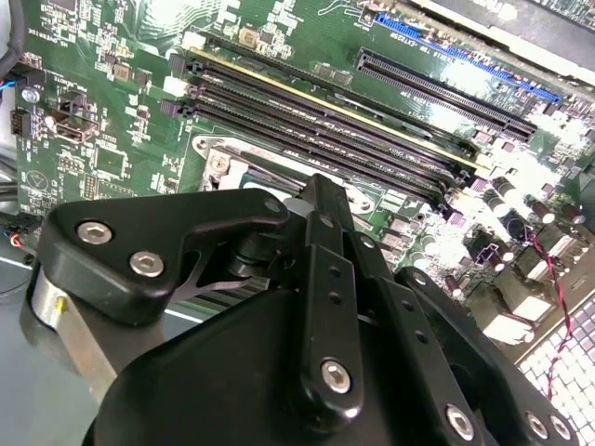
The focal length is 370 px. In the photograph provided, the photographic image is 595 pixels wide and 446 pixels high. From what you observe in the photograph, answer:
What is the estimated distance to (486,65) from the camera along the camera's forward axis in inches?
6.17

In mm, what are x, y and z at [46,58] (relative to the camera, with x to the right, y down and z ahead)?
(-120, -78, 176)

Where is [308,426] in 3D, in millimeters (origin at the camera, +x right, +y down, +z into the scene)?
(2, 35, 62)

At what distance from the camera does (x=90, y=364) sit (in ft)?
0.225

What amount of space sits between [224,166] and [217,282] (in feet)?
0.314

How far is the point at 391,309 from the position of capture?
9.1cm

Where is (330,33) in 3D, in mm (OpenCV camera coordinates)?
(15, -83, 163)

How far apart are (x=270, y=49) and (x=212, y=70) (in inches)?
1.10

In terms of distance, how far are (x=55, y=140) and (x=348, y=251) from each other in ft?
0.573

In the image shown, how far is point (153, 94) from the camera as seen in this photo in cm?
18.2

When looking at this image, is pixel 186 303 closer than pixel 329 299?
No

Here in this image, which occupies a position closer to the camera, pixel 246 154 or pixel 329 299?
pixel 329 299

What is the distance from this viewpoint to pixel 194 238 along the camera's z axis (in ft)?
0.293

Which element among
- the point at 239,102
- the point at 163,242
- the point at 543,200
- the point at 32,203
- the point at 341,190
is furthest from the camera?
the point at 32,203

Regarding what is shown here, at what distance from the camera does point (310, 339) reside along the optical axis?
7.0cm

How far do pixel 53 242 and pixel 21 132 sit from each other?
165 mm

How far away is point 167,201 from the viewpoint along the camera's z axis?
9.3 centimetres

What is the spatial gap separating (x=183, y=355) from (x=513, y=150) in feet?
0.619

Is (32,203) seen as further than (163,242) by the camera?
Yes

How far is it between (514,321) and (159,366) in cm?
20.9

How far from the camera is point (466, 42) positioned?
0.099m

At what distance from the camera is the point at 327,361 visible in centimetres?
6.7

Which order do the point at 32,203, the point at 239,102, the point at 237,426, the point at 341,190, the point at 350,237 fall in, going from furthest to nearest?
the point at 32,203 → the point at 239,102 → the point at 341,190 → the point at 350,237 → the point at 237,426
